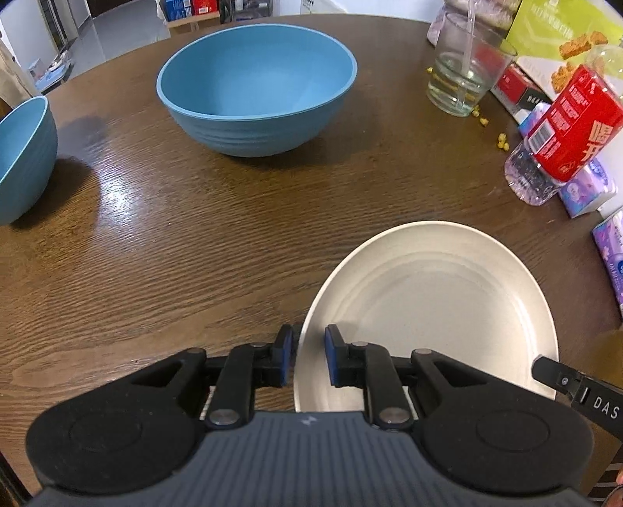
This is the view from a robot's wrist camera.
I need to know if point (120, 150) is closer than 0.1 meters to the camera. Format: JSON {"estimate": false}
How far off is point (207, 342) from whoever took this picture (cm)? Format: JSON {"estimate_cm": 17.0}
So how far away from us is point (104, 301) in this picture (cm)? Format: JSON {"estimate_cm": 17.1}
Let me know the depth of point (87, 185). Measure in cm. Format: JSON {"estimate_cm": 20.6}
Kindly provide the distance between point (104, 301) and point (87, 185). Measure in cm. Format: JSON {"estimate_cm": 12.1}
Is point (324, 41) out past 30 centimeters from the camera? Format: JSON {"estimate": false}
